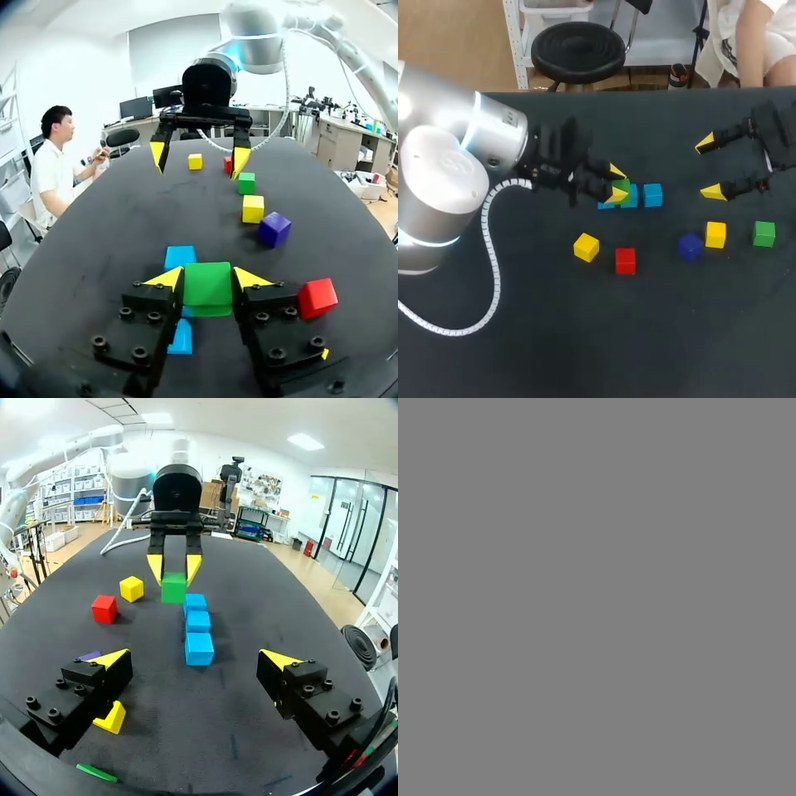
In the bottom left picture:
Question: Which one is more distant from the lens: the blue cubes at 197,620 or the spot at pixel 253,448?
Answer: The spot at pixel 253,448

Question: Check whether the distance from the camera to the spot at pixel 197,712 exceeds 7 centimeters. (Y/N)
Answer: Y

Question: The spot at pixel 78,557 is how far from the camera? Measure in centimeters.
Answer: 40 centimeters

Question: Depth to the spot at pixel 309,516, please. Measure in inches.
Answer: 148 inches

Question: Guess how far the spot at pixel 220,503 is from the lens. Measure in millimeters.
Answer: 2335 millimeters

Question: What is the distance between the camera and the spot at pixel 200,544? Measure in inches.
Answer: 9 inches

